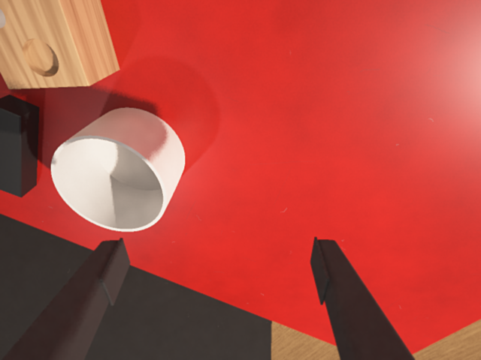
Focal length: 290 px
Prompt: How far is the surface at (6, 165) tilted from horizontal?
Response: About 0°.

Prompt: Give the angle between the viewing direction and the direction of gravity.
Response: About 34°.

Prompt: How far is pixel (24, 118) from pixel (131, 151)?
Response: About 0.07 metres.

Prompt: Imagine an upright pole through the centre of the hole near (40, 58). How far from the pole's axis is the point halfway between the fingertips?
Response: About 0.12 metres.

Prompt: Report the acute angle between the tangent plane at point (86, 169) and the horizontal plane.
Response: About 89°.

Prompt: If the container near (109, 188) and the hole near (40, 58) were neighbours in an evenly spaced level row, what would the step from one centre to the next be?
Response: About 0.08 metres.

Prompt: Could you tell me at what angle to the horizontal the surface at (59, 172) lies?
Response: About 90°.

